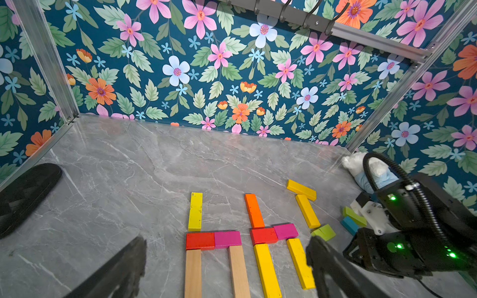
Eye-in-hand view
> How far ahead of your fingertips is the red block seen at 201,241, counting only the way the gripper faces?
around 17.1 centimeters
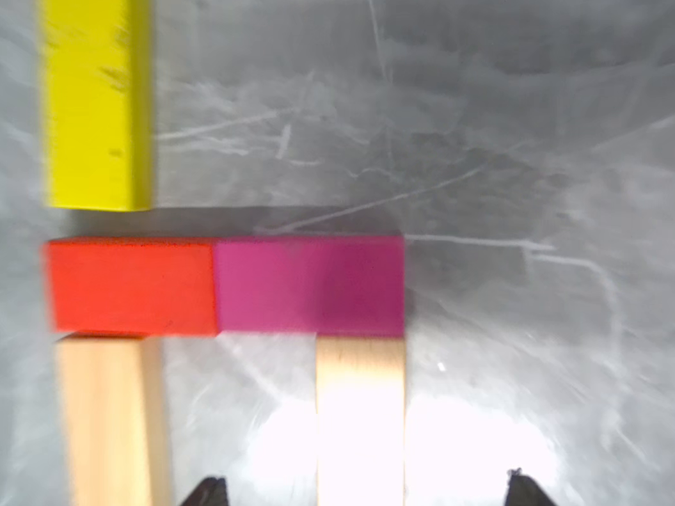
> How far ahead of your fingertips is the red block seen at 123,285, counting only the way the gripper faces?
around 5.9 centimeters
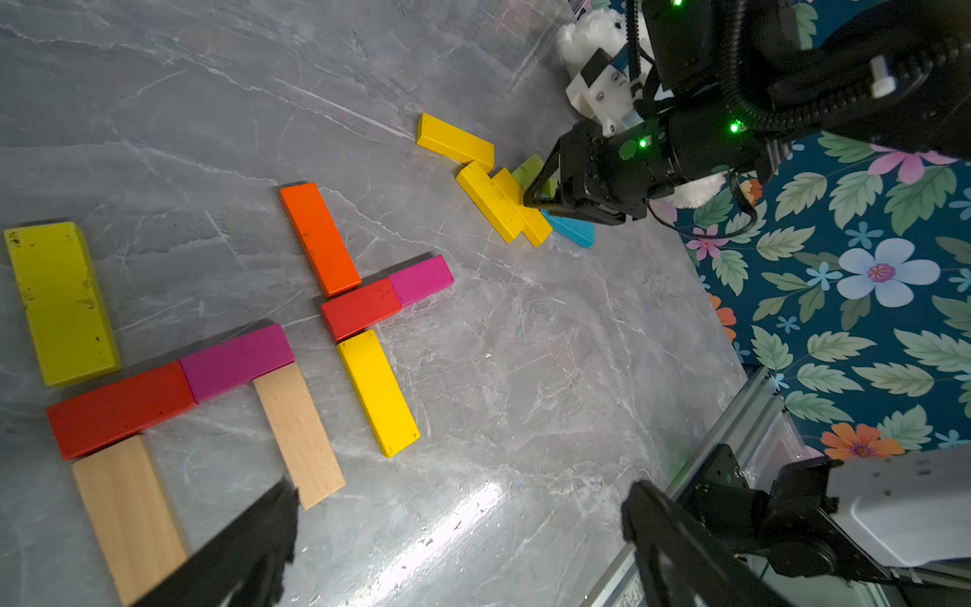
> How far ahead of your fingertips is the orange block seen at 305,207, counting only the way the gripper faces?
around 22.0 centimeters
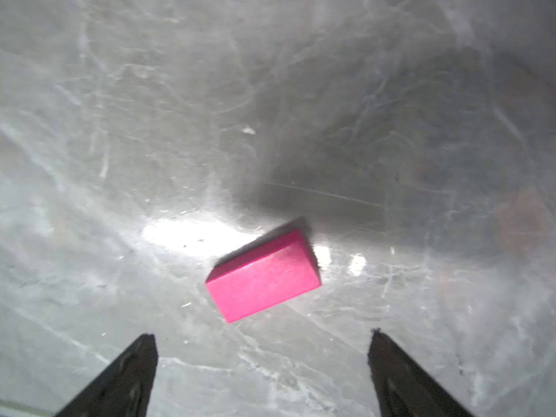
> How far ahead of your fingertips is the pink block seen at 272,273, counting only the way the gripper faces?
around 4.5 centimeters
